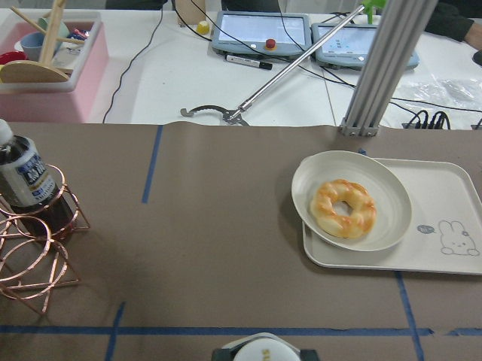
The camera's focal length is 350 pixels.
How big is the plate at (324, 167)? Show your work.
Real span ≈ 19.4 cm
Edge pixels: (294, 176), (408, 225)
Span in pixels = √((408 - 294)² + (225 - 176)²) = 124 px
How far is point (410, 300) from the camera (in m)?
0.497
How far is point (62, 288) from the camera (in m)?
0.494
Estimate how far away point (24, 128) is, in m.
0.693
